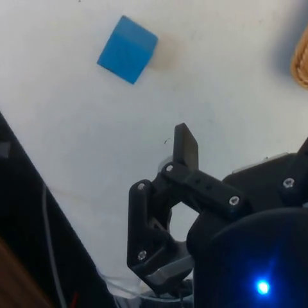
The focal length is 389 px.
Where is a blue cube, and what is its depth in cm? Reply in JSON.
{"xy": [127, 49], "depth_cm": 44.7}
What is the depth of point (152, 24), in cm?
47.7
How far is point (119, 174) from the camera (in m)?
0.645
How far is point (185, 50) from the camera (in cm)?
49.6
